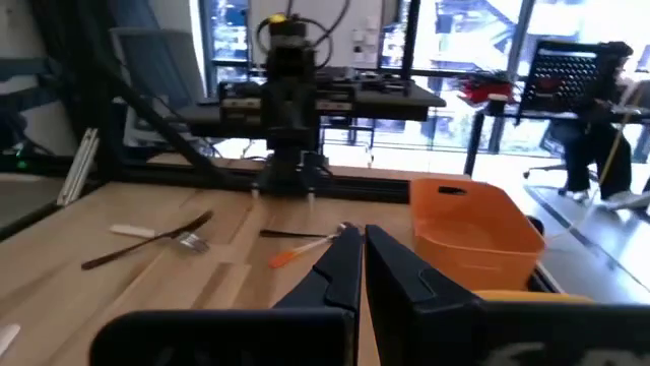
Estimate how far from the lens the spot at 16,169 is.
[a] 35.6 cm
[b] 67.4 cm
[b] 67.4 cm
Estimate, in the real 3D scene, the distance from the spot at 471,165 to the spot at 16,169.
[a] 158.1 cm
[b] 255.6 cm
[b] 255.6 cm
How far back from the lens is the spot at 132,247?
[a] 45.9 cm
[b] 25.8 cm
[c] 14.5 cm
[a] 45.9 cm
